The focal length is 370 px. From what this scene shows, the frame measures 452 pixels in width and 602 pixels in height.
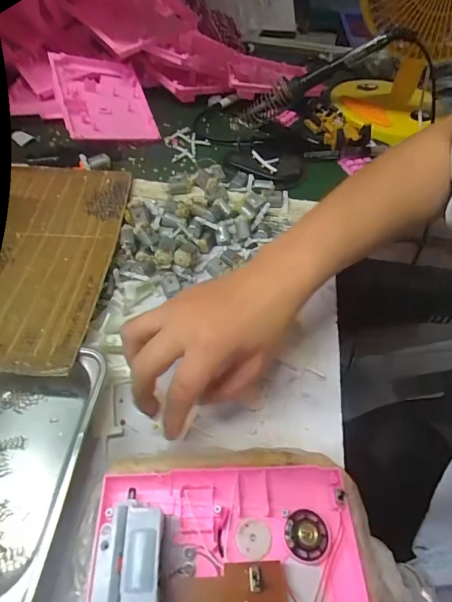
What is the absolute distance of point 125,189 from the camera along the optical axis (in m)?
0.45

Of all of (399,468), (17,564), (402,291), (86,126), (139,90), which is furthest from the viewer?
(402,291)

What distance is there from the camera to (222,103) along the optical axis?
0.62m

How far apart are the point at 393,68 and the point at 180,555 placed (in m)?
0.87

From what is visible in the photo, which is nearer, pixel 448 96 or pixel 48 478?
pixel 48 478

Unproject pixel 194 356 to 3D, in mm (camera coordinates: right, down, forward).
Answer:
(-20, 35, 237)

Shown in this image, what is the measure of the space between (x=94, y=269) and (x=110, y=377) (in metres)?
0.11

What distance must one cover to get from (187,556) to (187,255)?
0.843 feet

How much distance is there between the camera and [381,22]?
1.682 feet

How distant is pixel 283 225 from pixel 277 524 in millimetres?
325

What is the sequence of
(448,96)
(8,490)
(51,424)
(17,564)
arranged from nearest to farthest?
(17,564)
(8,490)
(51,424)
(448,96)

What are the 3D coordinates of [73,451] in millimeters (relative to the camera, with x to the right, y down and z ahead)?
(-119, 117, 290)

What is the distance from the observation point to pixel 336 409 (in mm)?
330

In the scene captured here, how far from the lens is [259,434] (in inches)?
12.36

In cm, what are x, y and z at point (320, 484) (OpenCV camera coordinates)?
(6.6, 12.7, 25.7)

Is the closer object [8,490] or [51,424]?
[8,490]

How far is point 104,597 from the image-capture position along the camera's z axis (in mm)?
205

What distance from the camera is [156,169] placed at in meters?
0.52

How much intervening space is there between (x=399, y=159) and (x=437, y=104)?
49.9 cm

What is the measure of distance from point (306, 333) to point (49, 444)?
0.25m

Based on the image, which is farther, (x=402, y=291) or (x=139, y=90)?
(x=402, y=291)

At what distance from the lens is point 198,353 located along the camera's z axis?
0.24 meters

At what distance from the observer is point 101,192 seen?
44.4 centimetres
